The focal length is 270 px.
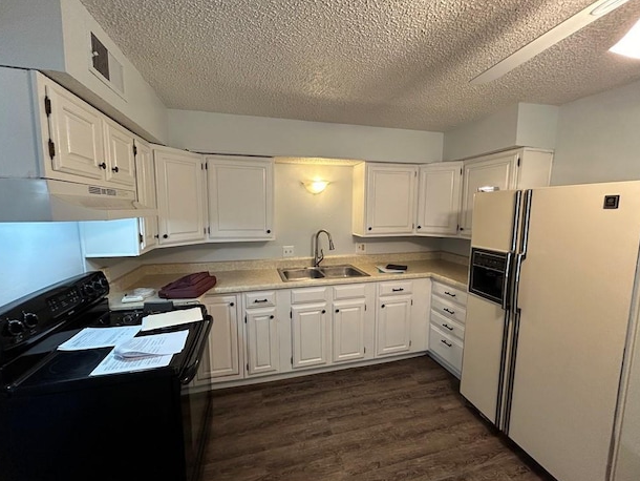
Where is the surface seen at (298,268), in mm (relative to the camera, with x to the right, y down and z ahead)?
(-231, 301, 2984)

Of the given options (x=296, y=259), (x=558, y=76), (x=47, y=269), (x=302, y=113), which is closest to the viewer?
(x=47, y=269)

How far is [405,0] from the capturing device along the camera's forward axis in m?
1.12

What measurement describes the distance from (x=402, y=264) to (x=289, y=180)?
1648mm

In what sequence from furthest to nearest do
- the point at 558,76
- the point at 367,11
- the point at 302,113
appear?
the point at 302,113
the point at 558,76
the point at 367,11

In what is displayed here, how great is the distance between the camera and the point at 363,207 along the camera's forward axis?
9.61ft

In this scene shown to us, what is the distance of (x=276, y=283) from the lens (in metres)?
2.40

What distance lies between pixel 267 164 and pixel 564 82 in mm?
2320

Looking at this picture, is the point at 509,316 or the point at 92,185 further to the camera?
the point at 509,316

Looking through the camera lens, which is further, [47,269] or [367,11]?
[47,269]

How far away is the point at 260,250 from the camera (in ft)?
9.62

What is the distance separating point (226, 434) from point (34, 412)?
1219mm

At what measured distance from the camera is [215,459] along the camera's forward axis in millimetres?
1738

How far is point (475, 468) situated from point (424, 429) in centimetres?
36

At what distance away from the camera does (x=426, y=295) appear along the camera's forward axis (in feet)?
9.15

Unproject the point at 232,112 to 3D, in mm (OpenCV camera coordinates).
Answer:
(-785, -1147, 2465)

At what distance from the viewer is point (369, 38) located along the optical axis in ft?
4.48

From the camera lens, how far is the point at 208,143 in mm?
2479

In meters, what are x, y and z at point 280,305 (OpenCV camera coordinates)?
(-0.34, 0.56, 2.41)

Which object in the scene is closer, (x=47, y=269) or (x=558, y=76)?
(x=47, y=269)

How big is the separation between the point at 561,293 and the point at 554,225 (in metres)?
0.37

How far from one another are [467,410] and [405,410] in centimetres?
49

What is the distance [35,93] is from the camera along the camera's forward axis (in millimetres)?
991
